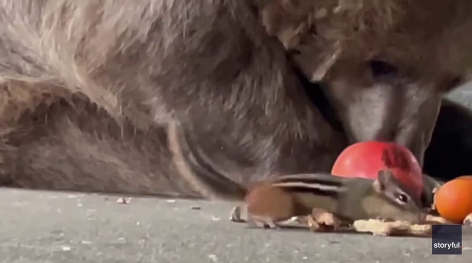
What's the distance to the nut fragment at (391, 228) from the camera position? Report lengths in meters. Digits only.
1.00

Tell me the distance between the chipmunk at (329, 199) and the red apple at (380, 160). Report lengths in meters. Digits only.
0.10

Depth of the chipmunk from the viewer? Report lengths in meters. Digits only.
1.04

